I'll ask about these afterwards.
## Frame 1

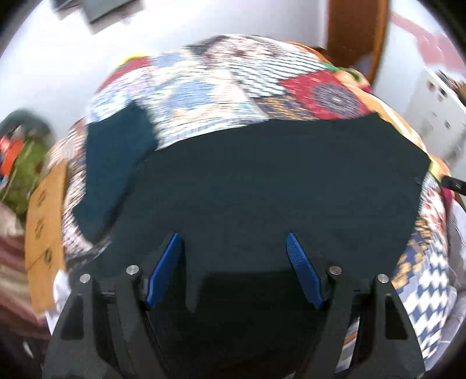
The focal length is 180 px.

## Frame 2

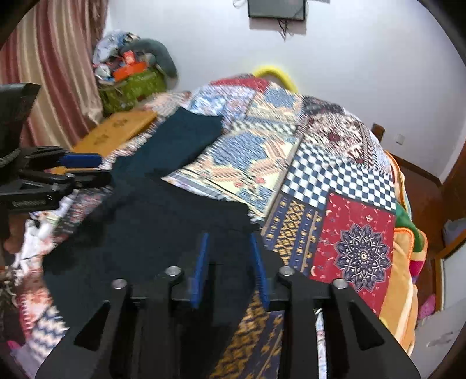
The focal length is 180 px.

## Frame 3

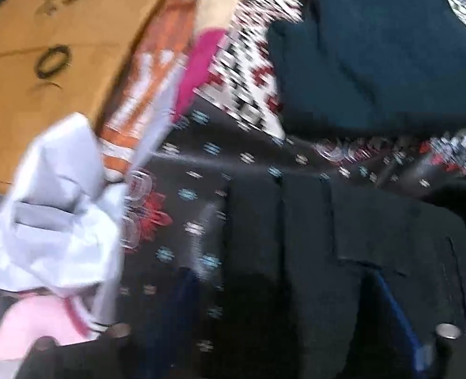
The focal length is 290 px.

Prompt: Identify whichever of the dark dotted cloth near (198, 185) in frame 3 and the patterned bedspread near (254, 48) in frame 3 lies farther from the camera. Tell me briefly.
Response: That would be the patterned bedspread.

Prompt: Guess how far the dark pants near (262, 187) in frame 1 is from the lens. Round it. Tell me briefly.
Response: Approximately 15 cm.

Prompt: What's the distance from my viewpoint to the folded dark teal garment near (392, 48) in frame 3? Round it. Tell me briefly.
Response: Its depth is about 20 cm.

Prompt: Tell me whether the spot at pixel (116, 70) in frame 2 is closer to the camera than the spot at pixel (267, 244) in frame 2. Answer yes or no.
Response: No

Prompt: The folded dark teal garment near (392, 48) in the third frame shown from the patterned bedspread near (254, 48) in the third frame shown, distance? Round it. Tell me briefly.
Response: I get 12 cm.

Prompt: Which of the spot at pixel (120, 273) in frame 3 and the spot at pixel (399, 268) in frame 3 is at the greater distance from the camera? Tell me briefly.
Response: It's the spot at pixel (120, 273) in frame 3.

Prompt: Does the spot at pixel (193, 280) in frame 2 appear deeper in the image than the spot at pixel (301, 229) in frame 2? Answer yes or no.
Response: No

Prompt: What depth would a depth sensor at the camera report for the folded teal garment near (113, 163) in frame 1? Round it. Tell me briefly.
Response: It's 29 cm away.

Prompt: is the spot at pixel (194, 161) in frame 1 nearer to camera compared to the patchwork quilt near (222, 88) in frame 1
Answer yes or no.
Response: Yes

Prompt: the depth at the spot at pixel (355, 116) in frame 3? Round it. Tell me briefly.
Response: That's 18 cm.

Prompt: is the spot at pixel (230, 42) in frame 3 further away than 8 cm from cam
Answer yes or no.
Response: Yes

